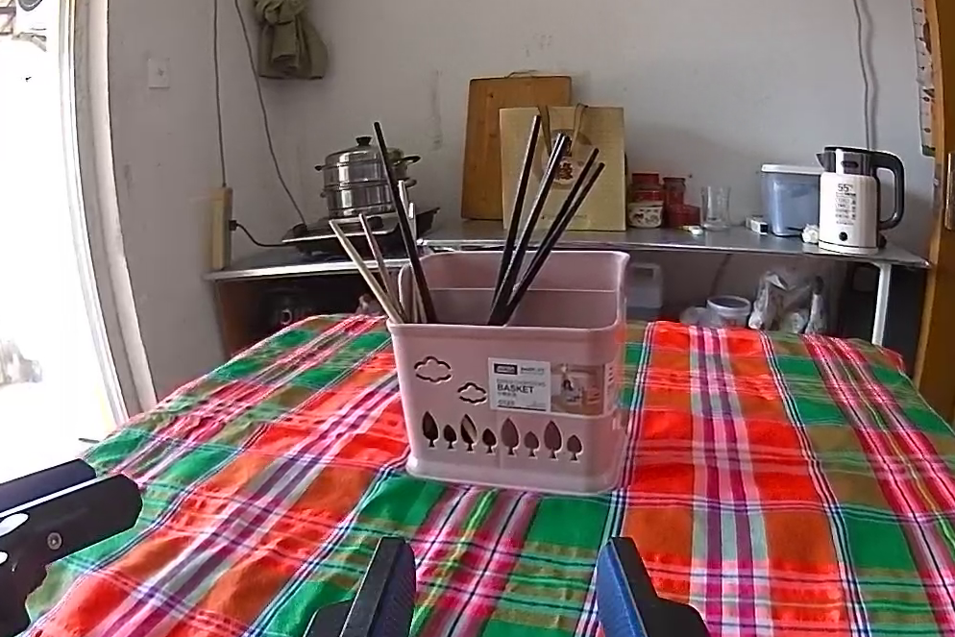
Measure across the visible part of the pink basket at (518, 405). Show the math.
Real span: about 14.4 cm
Opposite edges: (397, 371), (621, 372)
Apparent span = sqrt((621 - 397)^2 + (372 - 371)^2) = 224 px
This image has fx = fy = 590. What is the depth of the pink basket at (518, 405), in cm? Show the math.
Distance from the camera = focal length * real span / apparent span = 590 * 14.4 / 224 = 37.9 cm
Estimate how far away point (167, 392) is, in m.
1.432
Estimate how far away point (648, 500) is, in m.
0.361
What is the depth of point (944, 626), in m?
0.223
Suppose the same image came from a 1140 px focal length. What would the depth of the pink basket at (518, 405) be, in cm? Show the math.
Distance from the camera = focal length * real span / apparent span = 1140 * 14.4 / 224 = 73.3 cm
